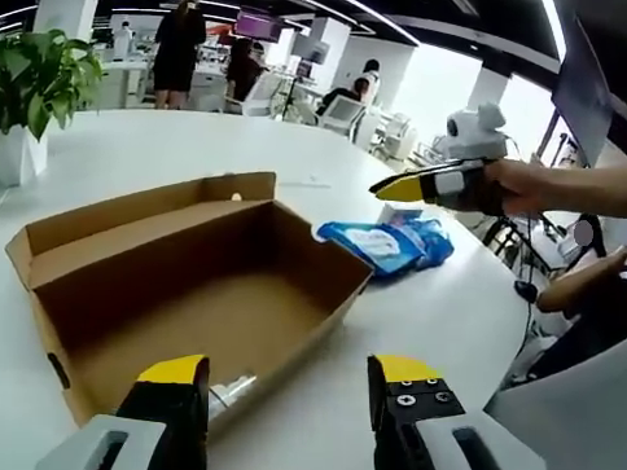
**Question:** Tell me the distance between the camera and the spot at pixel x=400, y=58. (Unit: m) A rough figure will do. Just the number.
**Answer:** 4.8

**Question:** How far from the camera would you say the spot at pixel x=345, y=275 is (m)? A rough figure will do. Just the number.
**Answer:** 0.3

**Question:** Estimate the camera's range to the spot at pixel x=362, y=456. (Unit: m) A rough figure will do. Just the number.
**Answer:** 0.2

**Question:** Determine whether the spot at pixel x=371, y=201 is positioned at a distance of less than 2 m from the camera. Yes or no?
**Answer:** yes

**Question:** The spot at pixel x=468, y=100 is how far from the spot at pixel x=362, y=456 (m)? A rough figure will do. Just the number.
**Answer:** 5.5

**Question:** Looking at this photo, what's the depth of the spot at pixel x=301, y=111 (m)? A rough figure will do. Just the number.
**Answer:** 3.3

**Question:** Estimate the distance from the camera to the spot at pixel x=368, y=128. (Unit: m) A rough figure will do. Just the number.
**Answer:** 4.0

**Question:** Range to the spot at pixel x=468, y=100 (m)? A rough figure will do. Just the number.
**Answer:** 4.0

